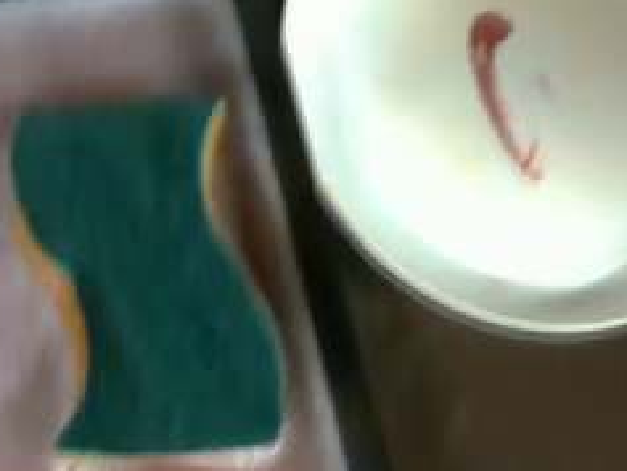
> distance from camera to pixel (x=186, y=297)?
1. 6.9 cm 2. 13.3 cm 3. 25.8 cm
3
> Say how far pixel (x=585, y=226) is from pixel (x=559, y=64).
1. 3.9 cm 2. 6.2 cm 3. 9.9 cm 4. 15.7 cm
2
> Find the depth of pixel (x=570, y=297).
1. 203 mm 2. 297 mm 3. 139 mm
2
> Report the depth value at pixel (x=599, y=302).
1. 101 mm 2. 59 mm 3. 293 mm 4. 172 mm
3
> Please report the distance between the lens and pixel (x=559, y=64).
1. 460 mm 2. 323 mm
2
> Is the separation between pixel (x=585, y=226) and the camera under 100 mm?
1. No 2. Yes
1
